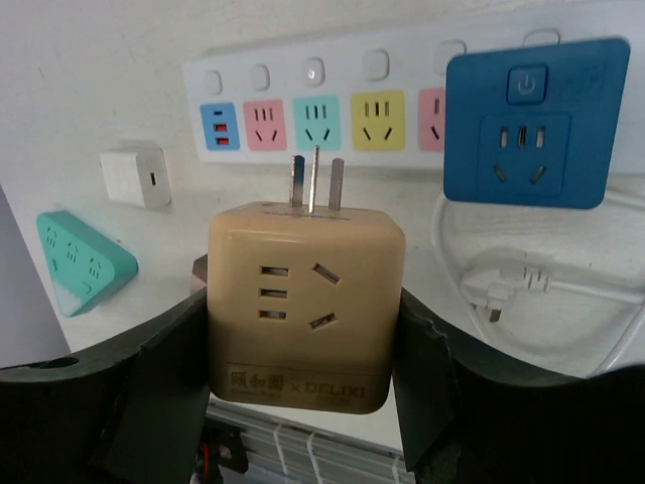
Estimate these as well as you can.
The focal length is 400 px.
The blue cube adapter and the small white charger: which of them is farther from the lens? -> The small white charger
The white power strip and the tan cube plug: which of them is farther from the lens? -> The white power strip
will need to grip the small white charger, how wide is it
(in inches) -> About 2.6 inches
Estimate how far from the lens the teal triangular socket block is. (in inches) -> About 18.4 inches
